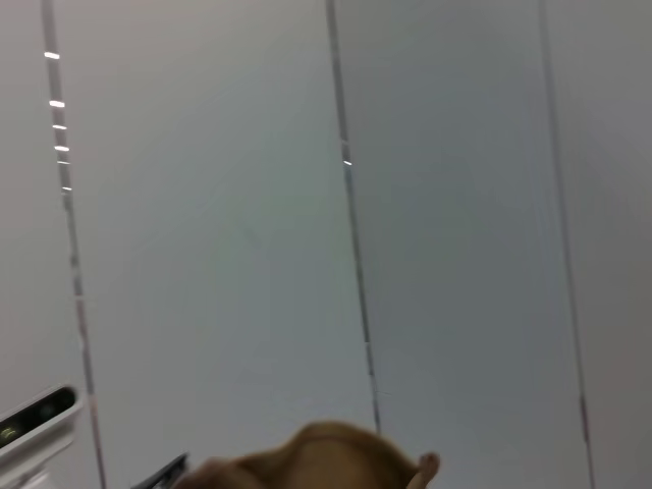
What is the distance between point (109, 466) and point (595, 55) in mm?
743

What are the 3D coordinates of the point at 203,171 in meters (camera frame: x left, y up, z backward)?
(0.181, 0.104, -0.864)

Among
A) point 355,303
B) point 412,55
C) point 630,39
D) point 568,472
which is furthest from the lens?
point 355,303

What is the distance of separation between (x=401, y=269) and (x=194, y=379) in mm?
325

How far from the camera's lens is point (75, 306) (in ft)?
2.622

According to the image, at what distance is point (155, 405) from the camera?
834mm

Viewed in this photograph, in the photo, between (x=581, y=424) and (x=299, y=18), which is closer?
(x=581, y=424)

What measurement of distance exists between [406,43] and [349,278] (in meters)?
0.350

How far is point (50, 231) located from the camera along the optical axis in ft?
2.591

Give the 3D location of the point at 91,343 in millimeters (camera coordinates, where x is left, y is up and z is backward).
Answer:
(313, -127, -805)

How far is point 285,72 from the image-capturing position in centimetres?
91.3

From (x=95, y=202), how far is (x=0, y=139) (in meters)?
0.133

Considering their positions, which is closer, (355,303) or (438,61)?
(438,61)

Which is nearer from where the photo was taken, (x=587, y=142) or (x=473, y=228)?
(x=587, y=142)

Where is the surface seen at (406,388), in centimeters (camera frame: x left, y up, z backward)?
(-10.5, -20.3, -87.9)

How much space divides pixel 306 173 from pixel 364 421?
0.387m

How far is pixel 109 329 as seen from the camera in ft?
2.670

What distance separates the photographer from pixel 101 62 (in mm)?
819

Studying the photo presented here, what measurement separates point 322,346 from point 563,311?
15.61 inches

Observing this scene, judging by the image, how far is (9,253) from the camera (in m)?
0.772

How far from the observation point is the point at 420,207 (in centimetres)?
80.8

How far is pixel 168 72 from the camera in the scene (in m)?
0.851

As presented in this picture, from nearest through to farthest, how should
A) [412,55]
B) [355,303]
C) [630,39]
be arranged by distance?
[630,39] → [412,55] → [355,303]
